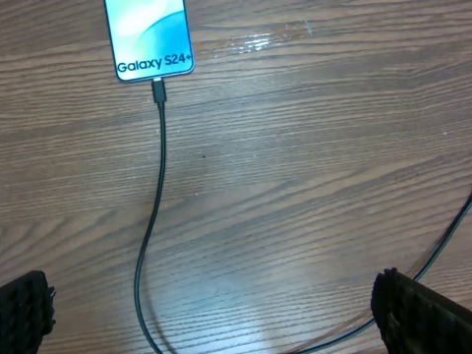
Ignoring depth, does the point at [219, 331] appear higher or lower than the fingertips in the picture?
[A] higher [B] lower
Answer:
B
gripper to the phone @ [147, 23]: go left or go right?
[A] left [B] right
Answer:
A
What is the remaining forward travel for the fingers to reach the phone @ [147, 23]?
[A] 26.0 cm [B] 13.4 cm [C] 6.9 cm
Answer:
A
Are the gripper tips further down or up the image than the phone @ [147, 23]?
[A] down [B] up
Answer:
A
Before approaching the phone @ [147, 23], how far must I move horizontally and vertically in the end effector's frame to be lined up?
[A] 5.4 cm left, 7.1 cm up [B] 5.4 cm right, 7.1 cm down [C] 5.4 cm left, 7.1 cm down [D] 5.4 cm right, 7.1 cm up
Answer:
A
